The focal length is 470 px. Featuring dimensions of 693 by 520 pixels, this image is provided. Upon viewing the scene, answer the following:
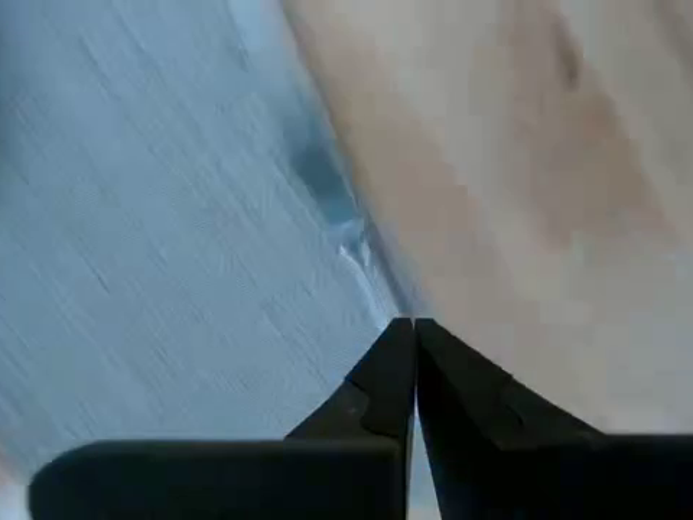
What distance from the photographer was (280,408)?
0.684 ft

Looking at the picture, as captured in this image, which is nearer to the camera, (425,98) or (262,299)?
(425,98)

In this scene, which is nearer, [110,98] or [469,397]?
[469,397]

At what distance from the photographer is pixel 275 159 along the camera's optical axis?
0.532ft

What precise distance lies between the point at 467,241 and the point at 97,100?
0.483 feet

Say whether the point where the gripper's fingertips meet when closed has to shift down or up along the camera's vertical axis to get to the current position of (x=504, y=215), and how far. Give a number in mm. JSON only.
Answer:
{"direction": "up", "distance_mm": 33}

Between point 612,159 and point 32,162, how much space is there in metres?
0.226

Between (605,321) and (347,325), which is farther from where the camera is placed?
(347,325)

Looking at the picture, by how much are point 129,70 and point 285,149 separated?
0.066 metres

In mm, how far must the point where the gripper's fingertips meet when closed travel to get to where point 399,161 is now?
62

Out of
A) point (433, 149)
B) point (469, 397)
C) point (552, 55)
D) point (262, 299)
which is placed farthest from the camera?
point (262, 299)

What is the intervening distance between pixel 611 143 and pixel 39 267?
0.827 ft

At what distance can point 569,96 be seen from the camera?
0.392 feet

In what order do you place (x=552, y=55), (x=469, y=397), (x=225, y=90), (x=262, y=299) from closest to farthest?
(x=469, y=397), (x=552, y=55), (x=225, y=90), (x=262, y=299)

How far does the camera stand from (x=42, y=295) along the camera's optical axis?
0.246 m

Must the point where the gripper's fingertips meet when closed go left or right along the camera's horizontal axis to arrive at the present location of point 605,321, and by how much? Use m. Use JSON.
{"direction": "right", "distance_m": 0.062}

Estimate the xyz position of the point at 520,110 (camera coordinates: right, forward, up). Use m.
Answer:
(0.047, 0.126, 0.041)

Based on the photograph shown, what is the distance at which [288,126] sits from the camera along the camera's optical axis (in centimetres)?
15.5

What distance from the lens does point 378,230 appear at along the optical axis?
0.157m

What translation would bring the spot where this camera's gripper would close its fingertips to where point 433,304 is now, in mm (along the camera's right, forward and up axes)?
(13, 51, 5)

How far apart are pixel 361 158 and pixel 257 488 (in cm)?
12.4

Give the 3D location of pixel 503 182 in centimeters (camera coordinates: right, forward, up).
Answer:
(4.6, 13.5, 2.2)

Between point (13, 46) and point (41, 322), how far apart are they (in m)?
0.137

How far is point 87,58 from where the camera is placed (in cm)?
17.7

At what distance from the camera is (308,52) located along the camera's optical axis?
14.3cm

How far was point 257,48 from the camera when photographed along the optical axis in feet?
0.490

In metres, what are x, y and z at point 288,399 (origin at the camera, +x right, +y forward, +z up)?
(-0.025, 0.205, -0.060)
